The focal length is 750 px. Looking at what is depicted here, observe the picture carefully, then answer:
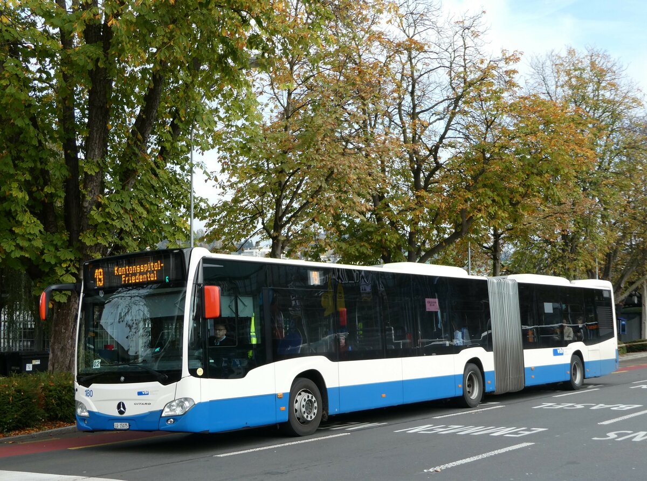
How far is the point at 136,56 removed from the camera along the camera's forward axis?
548 inches

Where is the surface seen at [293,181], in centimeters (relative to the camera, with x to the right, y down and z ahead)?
(-91, -177, 2233)

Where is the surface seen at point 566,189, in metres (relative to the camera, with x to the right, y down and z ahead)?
(9.25, -1.93, 28.38)

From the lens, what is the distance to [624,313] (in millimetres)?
66562

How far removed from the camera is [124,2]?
14211 mm

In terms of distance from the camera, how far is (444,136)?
28.0 meters

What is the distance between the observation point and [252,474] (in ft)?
28.8

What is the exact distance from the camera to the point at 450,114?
27.5m

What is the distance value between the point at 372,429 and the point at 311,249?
43.9 ft

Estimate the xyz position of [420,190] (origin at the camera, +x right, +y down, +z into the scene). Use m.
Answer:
(3.51, -1.79, 26.91)

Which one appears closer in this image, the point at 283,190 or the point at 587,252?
the point at 283,190

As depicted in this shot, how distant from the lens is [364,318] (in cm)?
1418

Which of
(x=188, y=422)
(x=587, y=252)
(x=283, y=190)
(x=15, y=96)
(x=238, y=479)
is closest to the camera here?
(x=238, y=479)

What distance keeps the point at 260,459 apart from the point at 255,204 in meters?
14.7

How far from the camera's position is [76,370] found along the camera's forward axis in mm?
11680

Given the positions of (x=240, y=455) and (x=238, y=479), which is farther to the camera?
(x=240, y=455)

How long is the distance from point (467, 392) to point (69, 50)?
36.8 ft

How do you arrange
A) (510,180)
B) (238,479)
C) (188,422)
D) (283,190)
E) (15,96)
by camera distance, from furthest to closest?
1. (510,180)
2. (283,190)
3. (15,96)
4. (188,422)
5. (238,479)

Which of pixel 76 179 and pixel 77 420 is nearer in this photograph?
pixel 77 420

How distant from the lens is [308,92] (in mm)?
22562

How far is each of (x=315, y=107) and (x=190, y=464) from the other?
13341 millimetres

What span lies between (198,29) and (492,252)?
23890 millimetres

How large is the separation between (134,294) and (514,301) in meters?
11.2
